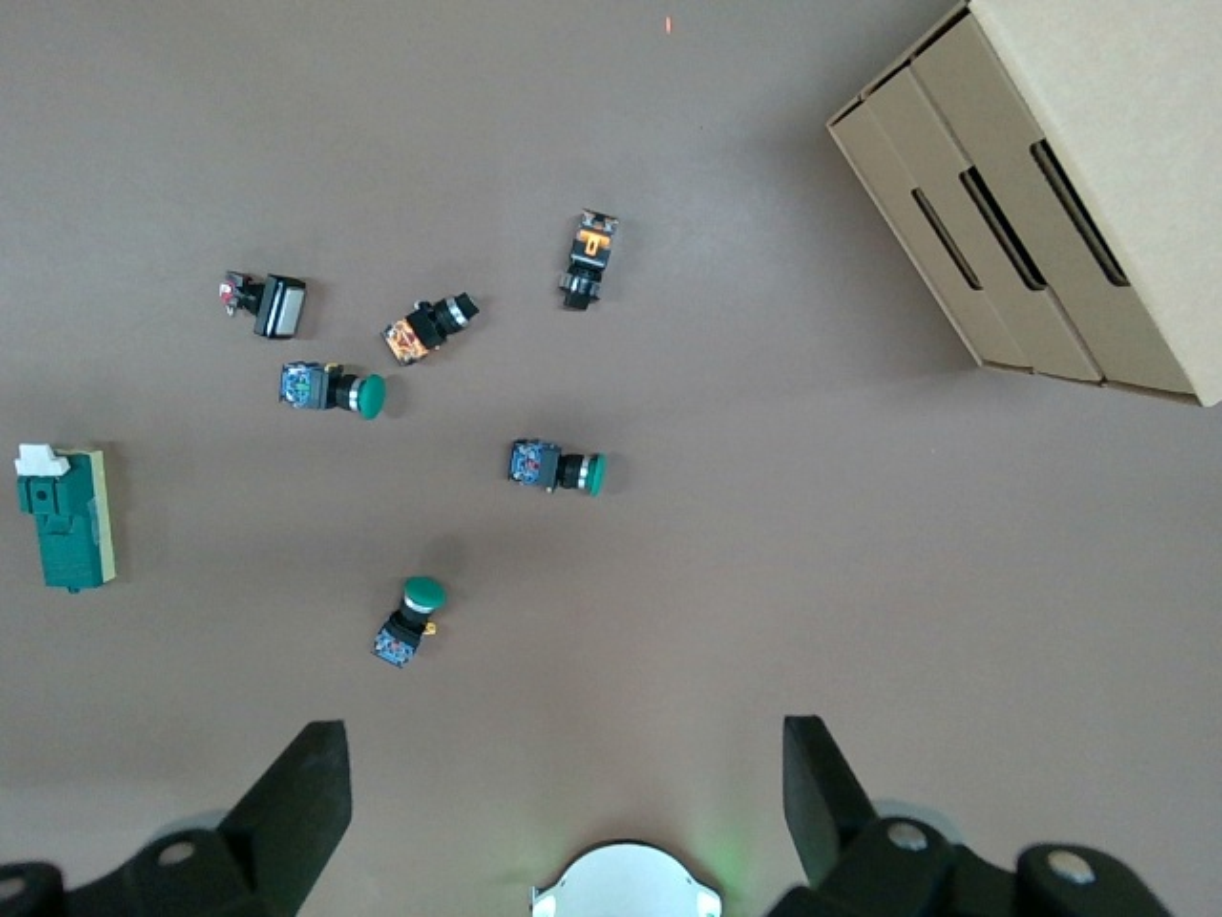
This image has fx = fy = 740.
Please, the length of the load switch? Answer in centimeters.
12.5

